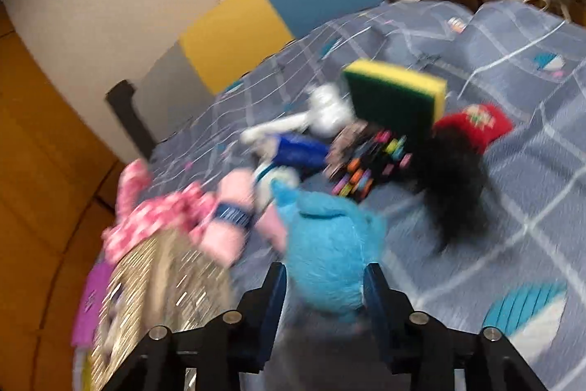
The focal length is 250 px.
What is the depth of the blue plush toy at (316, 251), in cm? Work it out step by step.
Real size ≈ 5.8 cm
Edge pixels: (304, 298), (332, 196)
Apparent size = √((332 - 304)² + (298 - 196)²) = 106 px
Depth = focal length × real size / apparent size = 250 × 5.8 / 106 = 13.7 cm
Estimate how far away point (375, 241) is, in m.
0.13
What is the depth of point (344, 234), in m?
0.13
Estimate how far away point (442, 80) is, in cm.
26.8
